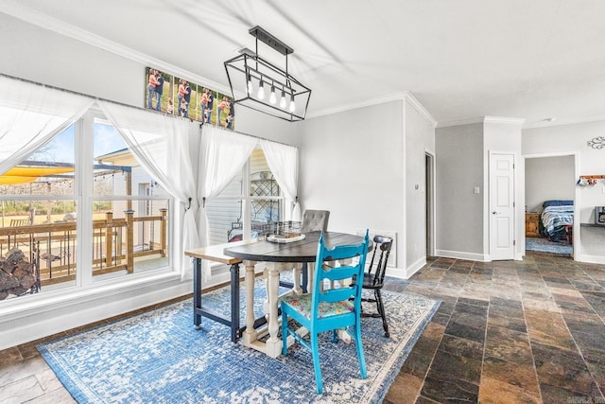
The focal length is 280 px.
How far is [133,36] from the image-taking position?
2.66 metres

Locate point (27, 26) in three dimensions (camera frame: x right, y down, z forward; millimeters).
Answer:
(-2252, -1434, 2320)

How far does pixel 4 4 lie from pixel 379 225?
4550 millimetres

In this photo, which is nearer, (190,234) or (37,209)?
(37,209)

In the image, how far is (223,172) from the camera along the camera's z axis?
3824 mm

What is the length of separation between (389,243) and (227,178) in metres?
2.36

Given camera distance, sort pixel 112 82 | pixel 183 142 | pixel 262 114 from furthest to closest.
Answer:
pixel 262 114, pixel 183 142, pixel 112 82

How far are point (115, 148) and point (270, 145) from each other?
225 cm

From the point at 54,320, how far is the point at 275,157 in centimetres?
337

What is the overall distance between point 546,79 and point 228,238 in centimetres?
480

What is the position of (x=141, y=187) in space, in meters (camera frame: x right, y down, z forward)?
(-1.86, -0.16, 3.27)

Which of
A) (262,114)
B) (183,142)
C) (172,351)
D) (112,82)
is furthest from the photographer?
(262,114)

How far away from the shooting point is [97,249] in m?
2.99

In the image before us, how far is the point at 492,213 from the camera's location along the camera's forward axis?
17.5 feet

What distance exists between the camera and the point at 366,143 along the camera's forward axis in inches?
178

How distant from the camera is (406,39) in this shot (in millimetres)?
2709

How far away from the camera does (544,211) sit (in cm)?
821

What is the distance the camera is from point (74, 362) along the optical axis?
206cm

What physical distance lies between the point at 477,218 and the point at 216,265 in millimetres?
4788

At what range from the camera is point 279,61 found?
315cm

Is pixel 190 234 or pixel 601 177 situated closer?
pixel 190 234

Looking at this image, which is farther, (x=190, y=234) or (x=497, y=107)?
(x=497, y=107)

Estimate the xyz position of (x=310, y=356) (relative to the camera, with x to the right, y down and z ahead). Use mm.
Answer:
(61, 1175, 2158)
